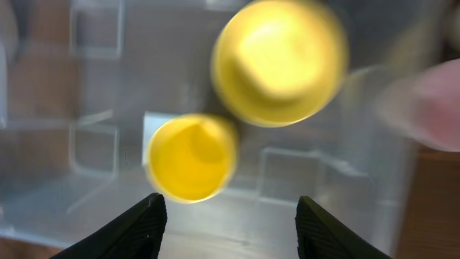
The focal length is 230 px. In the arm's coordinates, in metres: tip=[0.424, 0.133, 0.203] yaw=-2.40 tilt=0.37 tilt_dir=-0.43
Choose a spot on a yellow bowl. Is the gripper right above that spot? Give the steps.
Yellow bowl: pixel (278, 60)
Where the gripper would land: (252, 141)
Gap right in the picture ≈ 0.028 m
Gap up in the picture ≈ 0.095 m
Picture right, in the arm's axes = (cos(yaw), sin(yaw)) = (cos(-2.40), sin(-2.40)) = (-0.737, -0.675)
Picture up, in the arm's axes = (-sin(yaw), cos(yaw)) = (0.675, -0.737)
Move = gap right × picture right + gap up × picture up = 0.028 × (-0.737, -0.675) + 0.095 × (0.675, -0.737) = (0.043, -0.089) m
Target = tip + move = (0.424, 0.133) + (0.043, -0.089) = (0.467, 0.044) m
Distance to move = √(0.043² + (-0.089)²) = 0.099 m
Lined up (within 0.02 m)? 0.099 ≥ 0.02, so no
